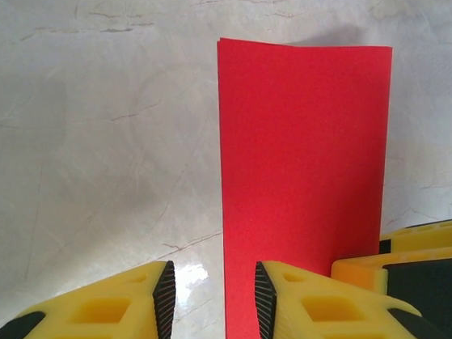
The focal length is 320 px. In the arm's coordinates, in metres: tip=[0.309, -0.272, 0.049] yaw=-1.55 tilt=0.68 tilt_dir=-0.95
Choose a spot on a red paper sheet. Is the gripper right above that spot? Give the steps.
Red paper sheet: pixel (303, 109)
Where the gripper would land: (168, 245)
Gap right in the image ≈ 0.065 m
Gap up in the image ≈ 0.052 m
Image right, in the arm's axes = (cos(yaw), sin(yaw)) = (cos(-1.55), sin(-1.55)) = (0.021, -1.000)
Image up, in the arm's axes = (-sin(yaw), cos(yaw)) = (1.000, 0.021)
Move = gap right × image right + gap up × image up = 0.065 × (0.021, -1.000) + 0.052 × (1.000, 0.021) = (0.053, -0.064) m
New position = tip + move = (0.309, -0.272) + (0.053, -0.064) = (0.362, -0.336) m
Length of the move = √(0.053² + (-0.064)²) = 0.083 m
Lined up (within 0.02 m)? 0.083 ≥ 0.02, so no
